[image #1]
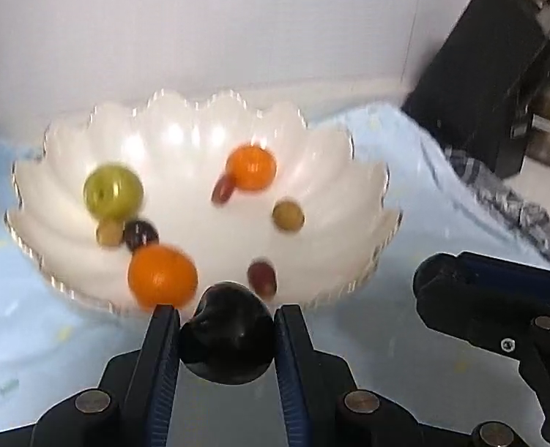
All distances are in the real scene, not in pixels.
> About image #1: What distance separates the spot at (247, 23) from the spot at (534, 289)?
Roughly 38 cm
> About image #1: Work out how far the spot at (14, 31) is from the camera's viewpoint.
Roughly 31 cm
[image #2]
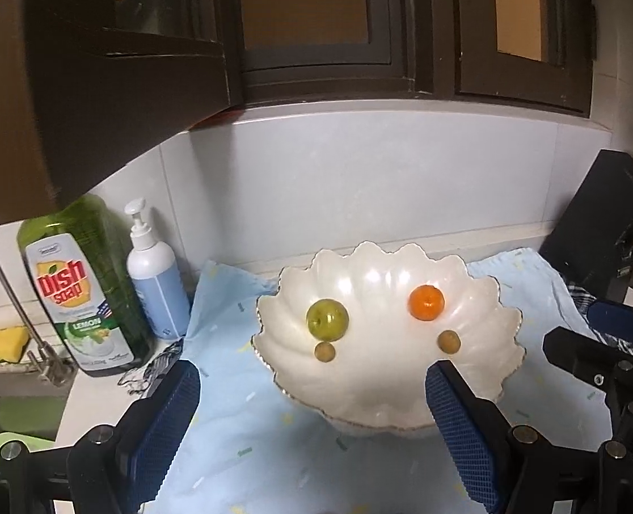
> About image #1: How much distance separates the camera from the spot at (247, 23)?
Roughly 43 cm
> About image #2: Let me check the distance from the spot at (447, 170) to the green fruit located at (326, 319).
Roughly 26 cm
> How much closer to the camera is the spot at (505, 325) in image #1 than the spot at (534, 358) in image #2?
22 cm
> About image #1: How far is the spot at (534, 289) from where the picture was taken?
Roughly 14 cm
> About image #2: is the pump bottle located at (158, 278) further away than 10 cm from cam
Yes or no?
Yes
